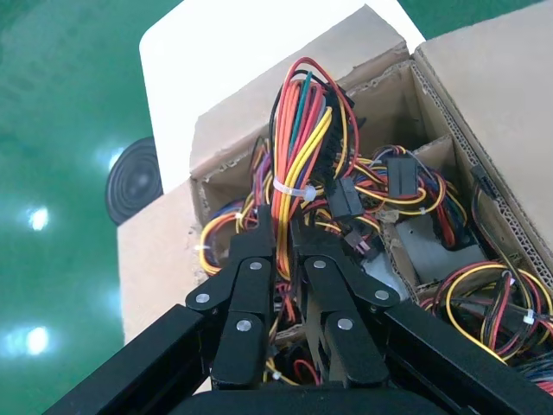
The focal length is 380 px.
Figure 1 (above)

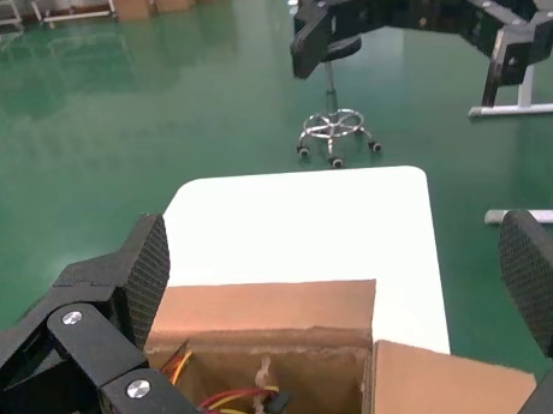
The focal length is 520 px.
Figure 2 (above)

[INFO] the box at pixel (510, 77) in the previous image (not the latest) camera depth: 30.0 cm
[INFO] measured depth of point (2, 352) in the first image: 188.0 cm
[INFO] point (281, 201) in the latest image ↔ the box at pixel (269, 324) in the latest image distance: 69.4 cm
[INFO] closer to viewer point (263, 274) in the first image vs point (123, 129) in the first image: point (263, 274) in the first image
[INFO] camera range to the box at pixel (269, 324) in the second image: 46.9 cm
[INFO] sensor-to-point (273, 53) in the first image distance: 80.6 cm
